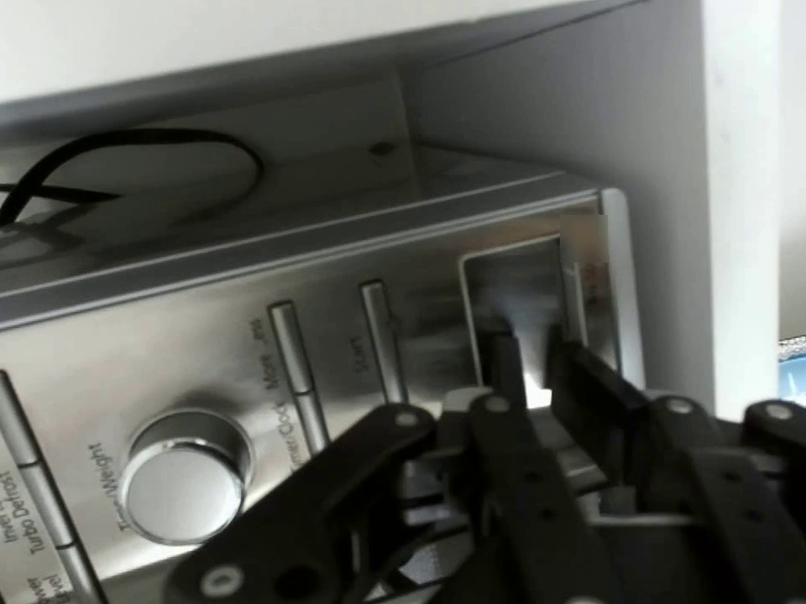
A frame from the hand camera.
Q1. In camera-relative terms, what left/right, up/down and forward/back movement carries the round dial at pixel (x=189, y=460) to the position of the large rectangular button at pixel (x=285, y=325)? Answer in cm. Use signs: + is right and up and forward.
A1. 1.8, 2.8, 0.9

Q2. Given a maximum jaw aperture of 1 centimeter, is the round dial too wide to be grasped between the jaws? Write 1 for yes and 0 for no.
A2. 1

